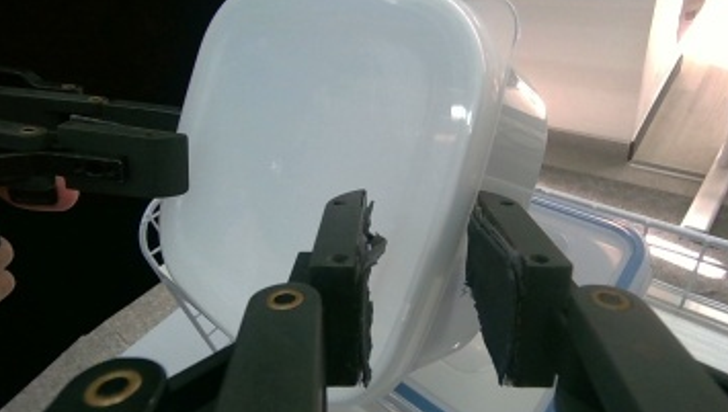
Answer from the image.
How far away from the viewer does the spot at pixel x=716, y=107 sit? The spot at pixel x=716, y=107 sits about 168.0 centimeters away.
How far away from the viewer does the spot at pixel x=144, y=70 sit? The spot at pixel x=144, y=70 sits about 114.5 centimeters away.
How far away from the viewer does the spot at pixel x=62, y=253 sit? The spot at pixel x=62, y=253 sits about 114.9 centimeters away.
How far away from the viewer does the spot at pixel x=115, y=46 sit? The spot at pixel x=115, y=46 sits about 106.9 centimeters away.
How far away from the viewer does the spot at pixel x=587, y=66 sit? The spot at pixel x=587, y=66 sits about 144.4 centimeters away.
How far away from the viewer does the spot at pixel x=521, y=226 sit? The spot at pixel x=521, y=226 sits about 8.4 centimeters away.
